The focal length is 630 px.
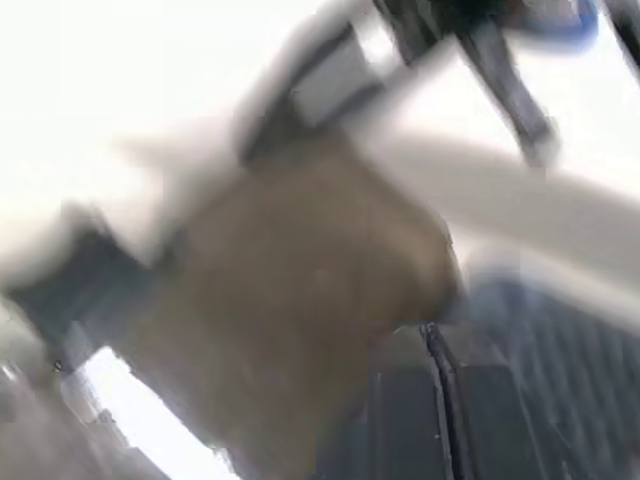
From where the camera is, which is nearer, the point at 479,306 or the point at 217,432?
the point at 217,432

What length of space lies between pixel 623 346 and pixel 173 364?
0.475ft

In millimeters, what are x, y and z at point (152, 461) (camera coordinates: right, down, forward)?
(-42, 57, 158)

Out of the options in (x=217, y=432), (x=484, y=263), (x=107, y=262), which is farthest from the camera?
(x=484, y=263)

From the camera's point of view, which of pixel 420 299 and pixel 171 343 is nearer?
pixel 171 343

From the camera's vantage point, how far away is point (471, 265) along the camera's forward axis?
242 millimetres

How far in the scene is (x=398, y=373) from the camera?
0.243 feet

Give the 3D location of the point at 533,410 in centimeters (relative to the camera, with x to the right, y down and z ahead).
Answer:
(2.4, 1.9, 6.8)

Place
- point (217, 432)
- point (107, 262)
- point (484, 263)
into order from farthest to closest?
point (484, 263)
point (107, 262)
point (217, 432)

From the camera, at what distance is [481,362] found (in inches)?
2.93

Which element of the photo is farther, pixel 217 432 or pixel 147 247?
pixel 147 247

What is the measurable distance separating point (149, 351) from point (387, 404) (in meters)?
0.123

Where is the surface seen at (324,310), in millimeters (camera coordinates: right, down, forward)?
(2, 23, 207)

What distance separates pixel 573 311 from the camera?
0.691 ft

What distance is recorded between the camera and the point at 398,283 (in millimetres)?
221

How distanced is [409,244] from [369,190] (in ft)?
0.097

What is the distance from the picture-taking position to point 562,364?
0.193 metres

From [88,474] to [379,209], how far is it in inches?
5.46

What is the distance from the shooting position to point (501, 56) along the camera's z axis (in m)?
0.203

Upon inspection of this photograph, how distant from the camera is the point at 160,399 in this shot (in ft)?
0.557

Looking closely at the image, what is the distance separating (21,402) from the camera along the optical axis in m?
0.164

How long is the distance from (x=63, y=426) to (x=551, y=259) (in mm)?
190

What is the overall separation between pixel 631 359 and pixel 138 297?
158 mm
